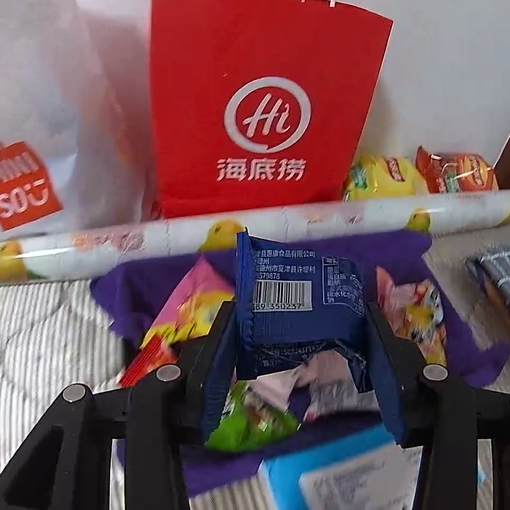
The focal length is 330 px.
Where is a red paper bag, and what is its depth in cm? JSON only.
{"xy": [263, 102], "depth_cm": 29.2}
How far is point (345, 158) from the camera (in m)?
0.374
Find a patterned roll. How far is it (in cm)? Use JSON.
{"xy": [284, 223], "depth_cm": 34.5}
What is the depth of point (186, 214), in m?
0.358
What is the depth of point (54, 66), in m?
0.181
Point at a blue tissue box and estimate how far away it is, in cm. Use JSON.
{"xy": [360, 485], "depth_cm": 16.5}
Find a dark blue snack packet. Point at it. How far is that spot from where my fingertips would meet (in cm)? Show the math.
Where the fingertips would meet: pixel (300, 312), depth ≈ 13.1 cm
Dark blue snack packet: pixel (295, 289), depth ≈ 10.7 cm
Forward = object depth - fingertip depth = 10.7 - 13.1 = -2.4 cm
Right of the fingertips ≈ -0.2 cm
Down from the fingertips ≈ -1.4 cm
Total distance = √(forward² + right² + down²) = √((-2.4)² + (-0.2)² + (-1.4)²) = 2.8 cm
